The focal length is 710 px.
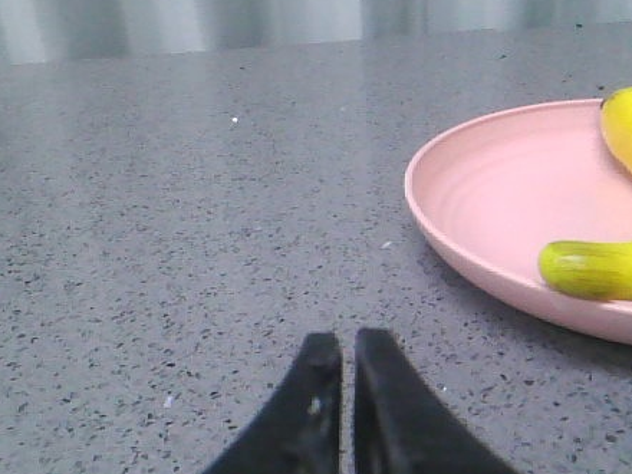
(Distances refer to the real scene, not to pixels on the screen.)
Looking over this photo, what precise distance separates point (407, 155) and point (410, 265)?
0.122 metres

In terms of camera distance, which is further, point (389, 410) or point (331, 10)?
point (331, 10)

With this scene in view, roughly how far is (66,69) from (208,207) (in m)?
0.339

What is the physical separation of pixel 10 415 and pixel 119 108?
32.3 centimetres

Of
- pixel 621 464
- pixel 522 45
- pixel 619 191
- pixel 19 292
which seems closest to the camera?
pixel 621 464

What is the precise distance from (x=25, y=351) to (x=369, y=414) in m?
0.207

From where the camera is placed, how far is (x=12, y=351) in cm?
26.3

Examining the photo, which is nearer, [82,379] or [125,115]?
[82,379]

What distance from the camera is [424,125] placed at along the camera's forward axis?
443mm

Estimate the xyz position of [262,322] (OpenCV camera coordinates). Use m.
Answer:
(-0.020, 0.032, 0.266)

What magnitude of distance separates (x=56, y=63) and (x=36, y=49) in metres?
0.034

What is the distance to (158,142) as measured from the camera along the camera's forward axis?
0.446m

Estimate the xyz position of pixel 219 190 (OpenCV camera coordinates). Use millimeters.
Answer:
(-51, -25, 376)

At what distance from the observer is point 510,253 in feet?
0.944

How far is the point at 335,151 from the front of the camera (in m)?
0.414

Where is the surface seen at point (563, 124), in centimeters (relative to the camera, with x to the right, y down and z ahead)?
(13.0, -5.9, 36.6)

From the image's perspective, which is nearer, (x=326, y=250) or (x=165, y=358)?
(x=165, y=358)

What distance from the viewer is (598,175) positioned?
345mm

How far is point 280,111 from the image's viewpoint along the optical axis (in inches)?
19.22

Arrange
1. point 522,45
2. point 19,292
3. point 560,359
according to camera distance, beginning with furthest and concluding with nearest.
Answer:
point 522,45 → point 19,292 → point 560,359

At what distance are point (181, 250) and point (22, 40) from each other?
0.444 m

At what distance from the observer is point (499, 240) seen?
0.977ft

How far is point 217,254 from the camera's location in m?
0.314
